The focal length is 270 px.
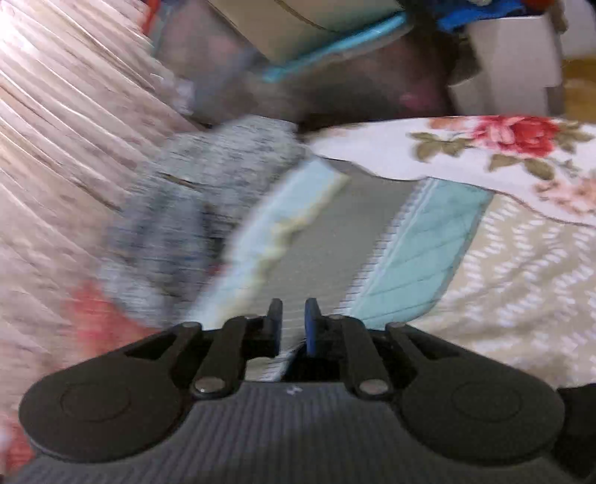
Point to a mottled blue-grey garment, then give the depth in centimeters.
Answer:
[194, 208], 56.7 centimeters

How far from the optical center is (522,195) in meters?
0.189

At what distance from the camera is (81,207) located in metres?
0.889

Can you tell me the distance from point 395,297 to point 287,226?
236 mm

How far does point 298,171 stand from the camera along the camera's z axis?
1.651ft

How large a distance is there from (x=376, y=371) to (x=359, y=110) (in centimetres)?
53.2

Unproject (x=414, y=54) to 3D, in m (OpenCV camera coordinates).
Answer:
(0.196, -0.296, 0.342)

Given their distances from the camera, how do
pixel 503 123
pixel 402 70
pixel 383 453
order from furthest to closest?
pixel 402 70 → pixel 503 123 → pixel 383 453

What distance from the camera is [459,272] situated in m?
0.210

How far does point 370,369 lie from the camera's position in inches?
2.44

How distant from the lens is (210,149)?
58.9 centimetres

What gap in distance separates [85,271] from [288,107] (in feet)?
3.404

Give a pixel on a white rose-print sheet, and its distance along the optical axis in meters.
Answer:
[484, 148], 0.250 meters

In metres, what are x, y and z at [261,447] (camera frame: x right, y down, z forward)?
(-0.005, 0.036, 0.038)

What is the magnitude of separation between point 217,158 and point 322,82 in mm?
271

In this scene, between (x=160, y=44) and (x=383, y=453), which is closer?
(x=383, y=453)

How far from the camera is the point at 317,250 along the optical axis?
36.6 centimetres

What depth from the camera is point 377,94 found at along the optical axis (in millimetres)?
437

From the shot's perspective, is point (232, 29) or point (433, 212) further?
point (232, 29)
